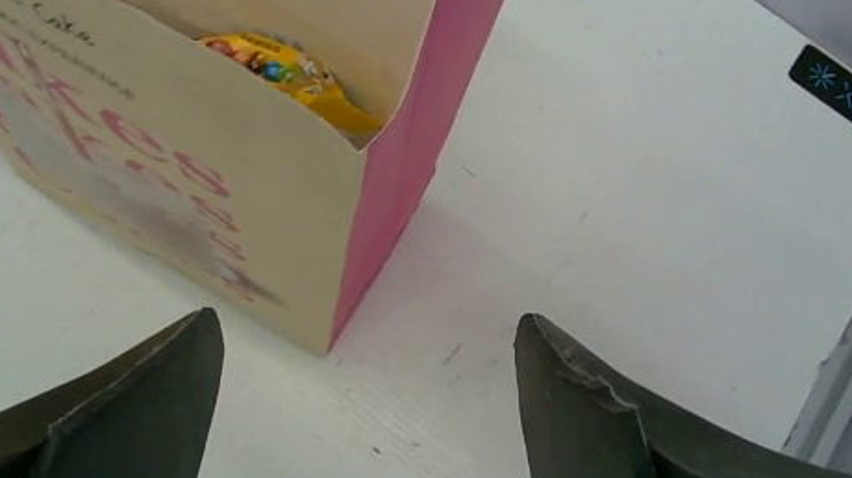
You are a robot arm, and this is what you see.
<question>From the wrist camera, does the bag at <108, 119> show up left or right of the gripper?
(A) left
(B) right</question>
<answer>A</answer>
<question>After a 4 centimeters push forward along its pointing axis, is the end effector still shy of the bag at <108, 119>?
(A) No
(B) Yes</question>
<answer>B</answer>
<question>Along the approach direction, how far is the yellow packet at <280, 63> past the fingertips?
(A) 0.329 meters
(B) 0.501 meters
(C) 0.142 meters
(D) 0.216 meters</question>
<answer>D</answer>
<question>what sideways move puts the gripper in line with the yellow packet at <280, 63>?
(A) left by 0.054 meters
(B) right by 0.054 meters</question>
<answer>A</answer>
